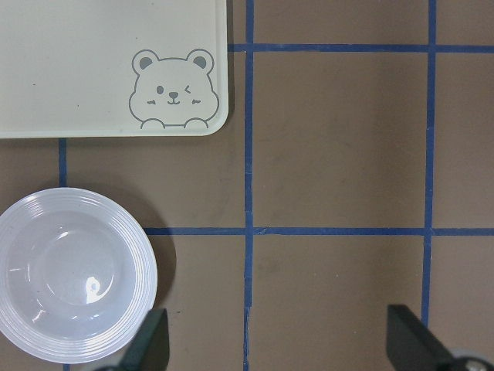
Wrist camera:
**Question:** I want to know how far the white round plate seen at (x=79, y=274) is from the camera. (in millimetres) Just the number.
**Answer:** 472

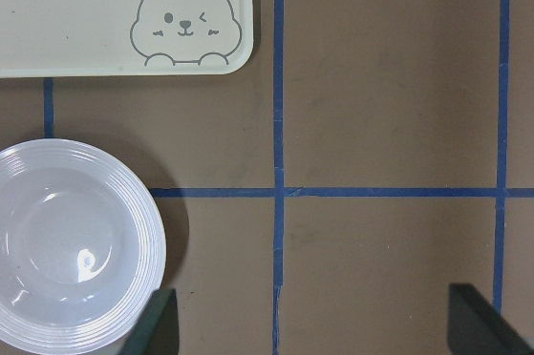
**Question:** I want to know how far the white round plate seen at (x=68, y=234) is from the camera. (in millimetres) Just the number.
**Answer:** 472

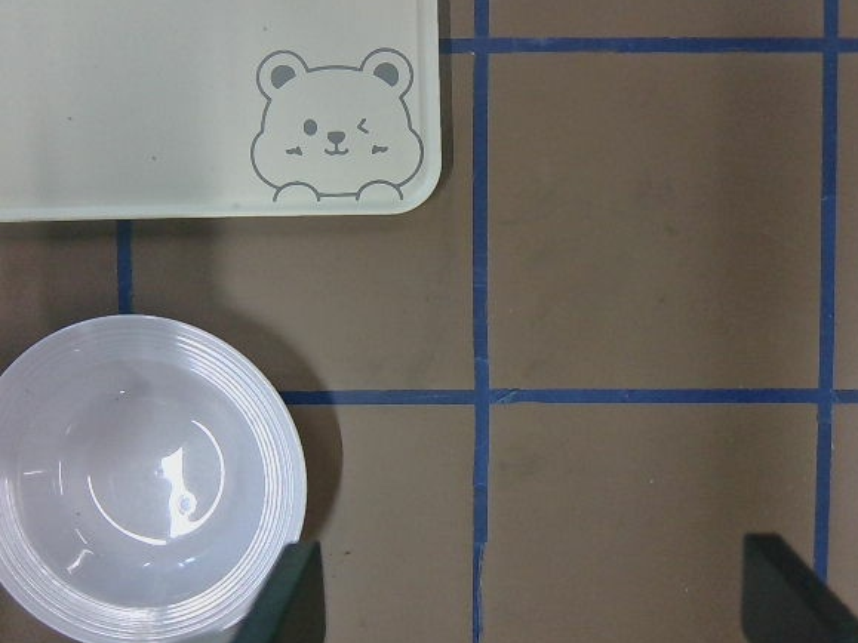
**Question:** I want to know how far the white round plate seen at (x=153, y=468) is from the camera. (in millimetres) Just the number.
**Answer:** 473

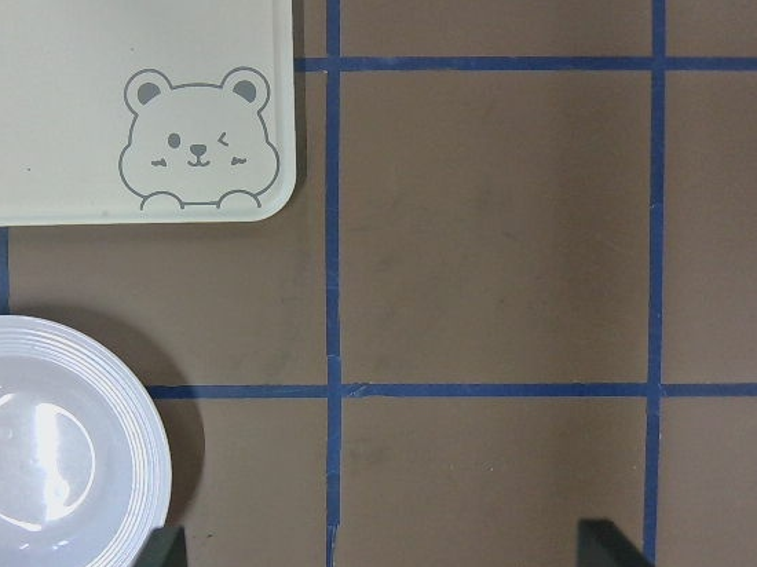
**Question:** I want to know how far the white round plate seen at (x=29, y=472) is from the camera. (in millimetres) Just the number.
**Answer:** 473

